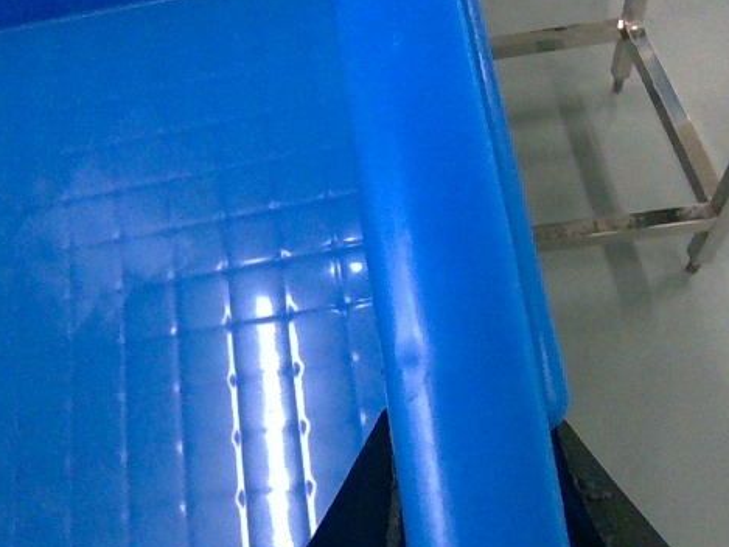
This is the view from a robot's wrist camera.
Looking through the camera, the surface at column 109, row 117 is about 0.269m away.
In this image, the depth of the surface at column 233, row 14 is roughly 0.273m.
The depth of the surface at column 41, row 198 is 0.263m.
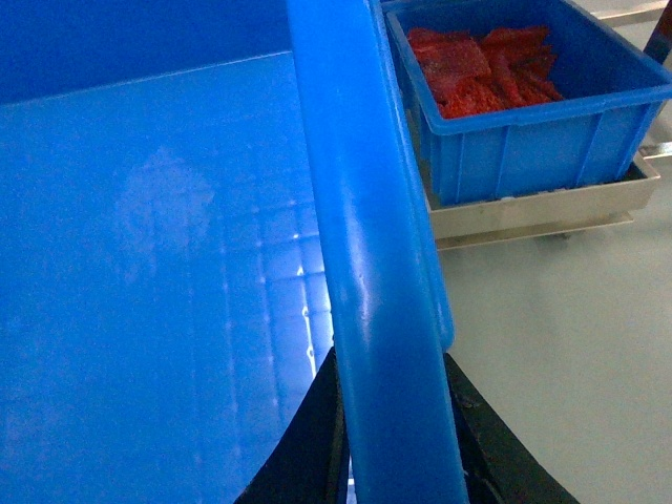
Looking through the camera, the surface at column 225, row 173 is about 0.250m away.
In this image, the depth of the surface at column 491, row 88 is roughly 0.813m.
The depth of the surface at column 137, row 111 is 0.266m.
